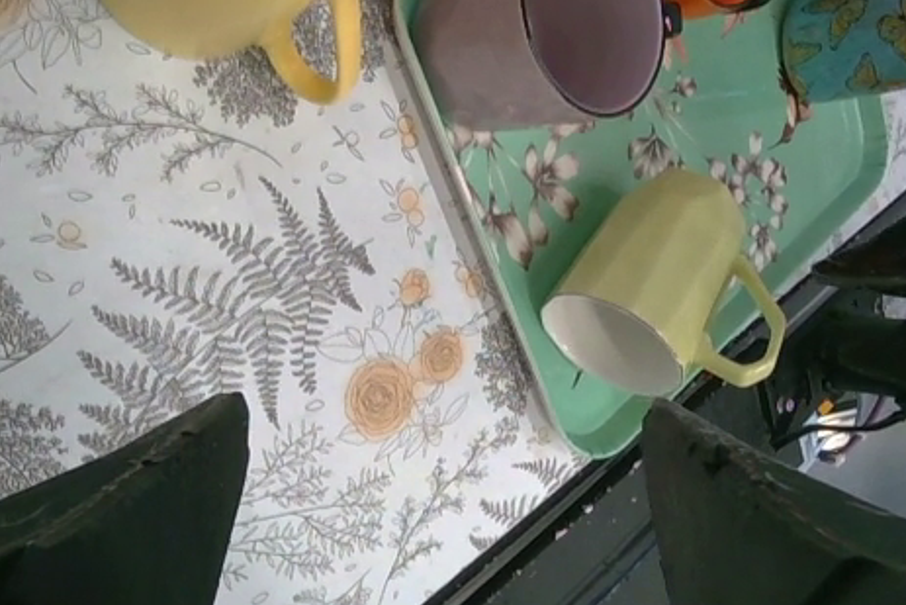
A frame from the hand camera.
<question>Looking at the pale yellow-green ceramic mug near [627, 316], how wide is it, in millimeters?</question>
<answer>I'd put it at 114 millimeters.</answer>
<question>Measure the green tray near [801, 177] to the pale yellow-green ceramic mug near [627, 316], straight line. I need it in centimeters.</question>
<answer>I'd say 30.9 centimeters.</answer>
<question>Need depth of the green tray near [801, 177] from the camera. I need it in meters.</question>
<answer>It's roughly 0.598 meters from the lens.</answer>
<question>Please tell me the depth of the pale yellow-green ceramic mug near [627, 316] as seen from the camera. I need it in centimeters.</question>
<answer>It's roughly 37.9 centimeters from the lens.</answer>
